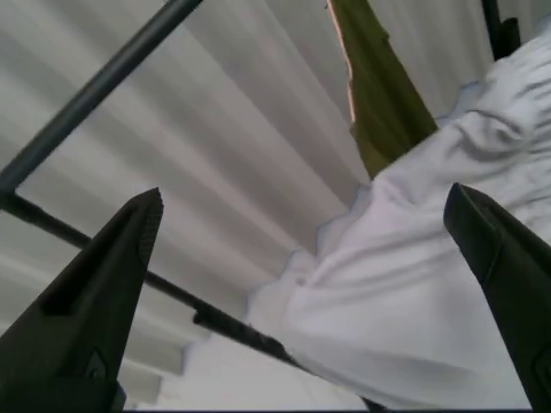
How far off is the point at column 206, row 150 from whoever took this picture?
Roughly 1171 mm.
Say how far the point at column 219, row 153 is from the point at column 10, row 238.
648 mm
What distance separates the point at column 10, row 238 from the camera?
That's 1038 mm.
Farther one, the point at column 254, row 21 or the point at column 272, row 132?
The point at column 272, row 132, I'd say.
